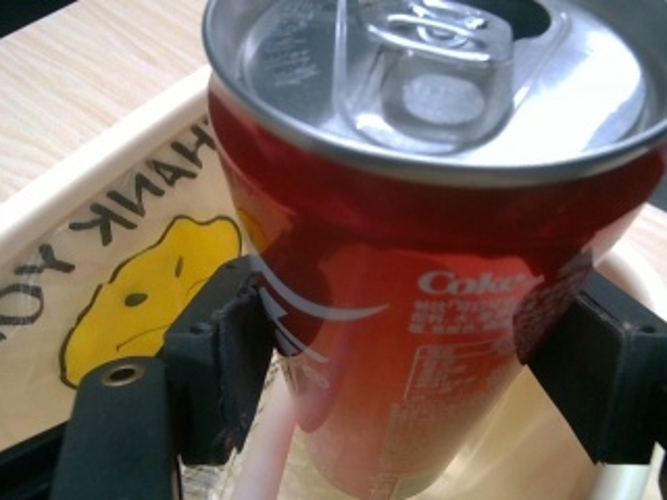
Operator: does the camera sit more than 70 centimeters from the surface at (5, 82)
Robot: No
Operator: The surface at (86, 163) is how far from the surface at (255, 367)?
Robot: Roughly 8.4 centimeters
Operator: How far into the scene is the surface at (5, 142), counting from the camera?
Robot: Roughly 34.0 centimeters
